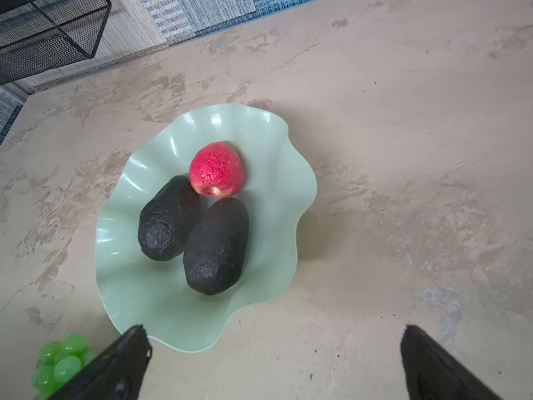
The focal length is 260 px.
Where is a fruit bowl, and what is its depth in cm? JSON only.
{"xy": [146, 294], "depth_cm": 24.8}
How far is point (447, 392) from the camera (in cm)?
7.1
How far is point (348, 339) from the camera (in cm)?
21.6
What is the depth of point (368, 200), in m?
0.258
